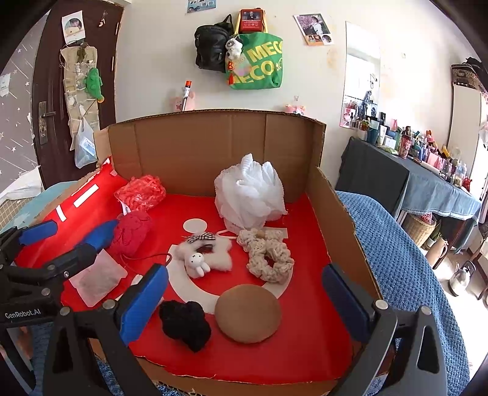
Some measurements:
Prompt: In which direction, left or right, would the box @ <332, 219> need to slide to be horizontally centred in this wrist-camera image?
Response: left

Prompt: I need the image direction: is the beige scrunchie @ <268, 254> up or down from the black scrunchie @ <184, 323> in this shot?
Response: up

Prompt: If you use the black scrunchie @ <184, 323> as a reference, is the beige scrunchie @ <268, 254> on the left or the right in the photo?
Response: right

